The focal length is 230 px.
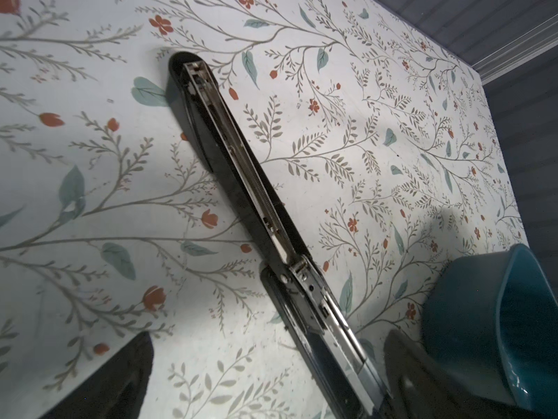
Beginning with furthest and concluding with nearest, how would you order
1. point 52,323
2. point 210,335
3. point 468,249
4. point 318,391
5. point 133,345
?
1. point 468,249
2. point 318,391
3. point 210,335
4. point 52,323
5. point 133,345

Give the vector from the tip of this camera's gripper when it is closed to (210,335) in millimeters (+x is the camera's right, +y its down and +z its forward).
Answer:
(-37, 21, 47)

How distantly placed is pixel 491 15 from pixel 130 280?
68.7 cm

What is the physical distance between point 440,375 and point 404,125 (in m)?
0.31

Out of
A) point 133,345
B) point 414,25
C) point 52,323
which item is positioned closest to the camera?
point 133,345

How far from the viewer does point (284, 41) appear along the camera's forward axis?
0.23 metres

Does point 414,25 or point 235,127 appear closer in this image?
point 235,127

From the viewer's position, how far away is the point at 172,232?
140mm

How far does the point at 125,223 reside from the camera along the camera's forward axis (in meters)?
0.13

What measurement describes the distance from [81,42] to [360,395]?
0.27 m

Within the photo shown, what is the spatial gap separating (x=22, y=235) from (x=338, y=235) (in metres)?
0.21

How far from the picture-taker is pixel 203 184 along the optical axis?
0.16m

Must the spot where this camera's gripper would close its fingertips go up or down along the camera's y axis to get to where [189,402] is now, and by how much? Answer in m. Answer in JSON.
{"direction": "down", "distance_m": 0.049}

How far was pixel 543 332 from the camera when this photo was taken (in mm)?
289

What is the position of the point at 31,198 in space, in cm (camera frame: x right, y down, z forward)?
(-12.2, -0.5, 10.9)

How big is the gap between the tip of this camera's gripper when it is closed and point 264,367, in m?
0.08

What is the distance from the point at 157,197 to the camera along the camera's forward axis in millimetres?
140

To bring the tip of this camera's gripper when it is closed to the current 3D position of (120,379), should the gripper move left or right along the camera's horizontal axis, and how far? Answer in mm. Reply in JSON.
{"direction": "left", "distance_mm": 45}

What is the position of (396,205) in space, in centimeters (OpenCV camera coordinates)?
(13.1, -0.4, 27.1)

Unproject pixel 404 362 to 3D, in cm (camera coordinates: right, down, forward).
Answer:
(4.3, 5.0, 8.4)

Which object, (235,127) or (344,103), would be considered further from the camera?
(344,103)

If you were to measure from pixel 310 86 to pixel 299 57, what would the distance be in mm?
30

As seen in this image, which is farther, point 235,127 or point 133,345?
point 235,127

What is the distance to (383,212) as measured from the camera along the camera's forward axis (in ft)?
0.84

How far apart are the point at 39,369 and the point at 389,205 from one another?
288 millimetres

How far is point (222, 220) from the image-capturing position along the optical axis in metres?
0.16

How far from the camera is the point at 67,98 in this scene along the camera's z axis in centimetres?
12.5
